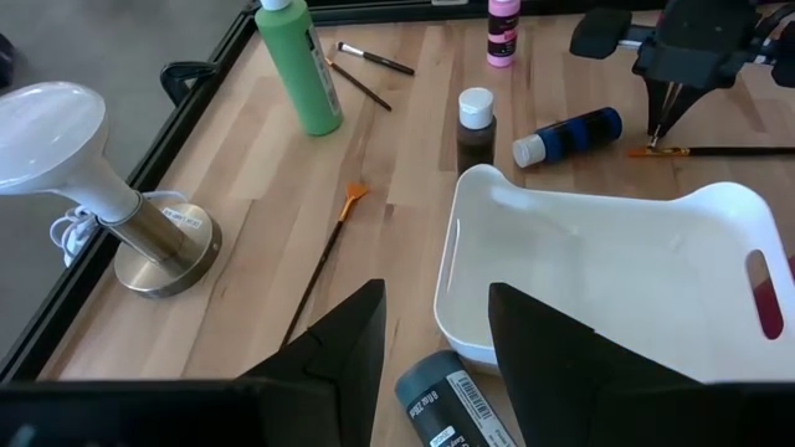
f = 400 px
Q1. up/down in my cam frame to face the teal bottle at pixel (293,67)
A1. Direction: up.

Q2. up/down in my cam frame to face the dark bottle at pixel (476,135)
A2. Direction: up.

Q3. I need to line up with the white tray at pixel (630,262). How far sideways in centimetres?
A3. 17.1 centimetres right, more or less.

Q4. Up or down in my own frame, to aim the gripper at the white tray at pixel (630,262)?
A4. You'd move down.

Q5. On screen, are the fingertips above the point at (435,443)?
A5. Yes.

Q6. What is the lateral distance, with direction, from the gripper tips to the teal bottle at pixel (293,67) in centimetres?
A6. Looks like 11.6 centimetres left.

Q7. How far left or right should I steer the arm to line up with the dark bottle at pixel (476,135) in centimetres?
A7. My estimate is 5.0 centimetres right.

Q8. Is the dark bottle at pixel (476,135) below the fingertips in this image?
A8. No.

